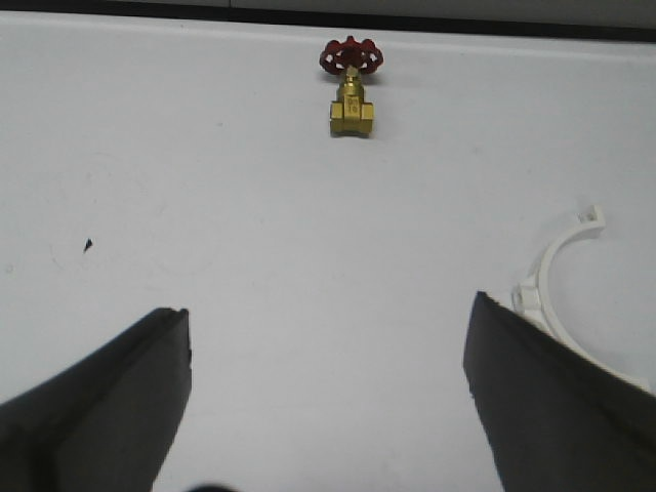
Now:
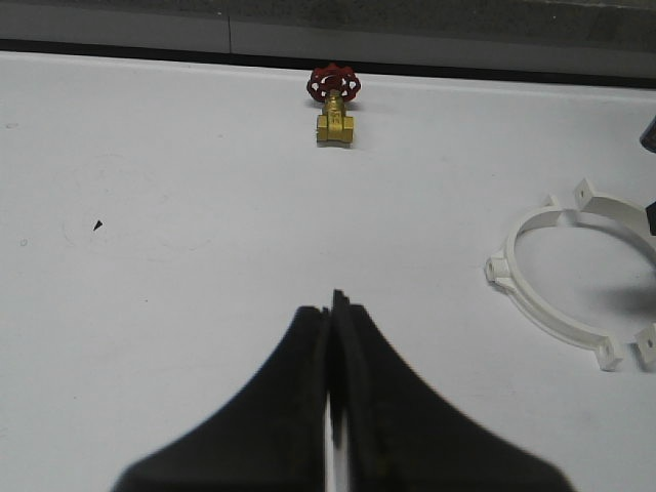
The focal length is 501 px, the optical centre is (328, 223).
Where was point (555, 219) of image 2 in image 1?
[597, 234]
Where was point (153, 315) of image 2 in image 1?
hidden
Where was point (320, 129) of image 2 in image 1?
[334, 119]
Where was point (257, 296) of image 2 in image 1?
[263, 334]
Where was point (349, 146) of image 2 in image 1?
[367, 136]
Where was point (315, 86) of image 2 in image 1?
[329, 58]
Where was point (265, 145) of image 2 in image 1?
[272, 135]
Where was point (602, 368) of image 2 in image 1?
hidden
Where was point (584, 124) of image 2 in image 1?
[644, 101]
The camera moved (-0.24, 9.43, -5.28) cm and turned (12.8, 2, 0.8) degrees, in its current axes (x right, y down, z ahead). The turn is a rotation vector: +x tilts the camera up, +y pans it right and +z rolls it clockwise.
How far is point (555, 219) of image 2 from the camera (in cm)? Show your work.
Match in image 1: (597, 234)
Lens distortion: small
Without the rotation = (597, 234) rotated by (-12.8, -2, -0.8) degrees = (583, 343)
Disparity in y = 343 - 219 = 124 px
Pixels from centre = 343 - 223 = 120 px
Depth = (focal length * move down - pixels from centre * move ahead) / disparity = (501 * 9.43 - 120 * (-5.28)) / 124 = (4724.43 - (-633.6)) / 124 = 5358.03 / 124 = 43.2 cm
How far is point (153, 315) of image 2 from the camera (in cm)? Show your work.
Match in image 1: hidden, so can't triangulate
Estimated depth ~ 34.6 cm
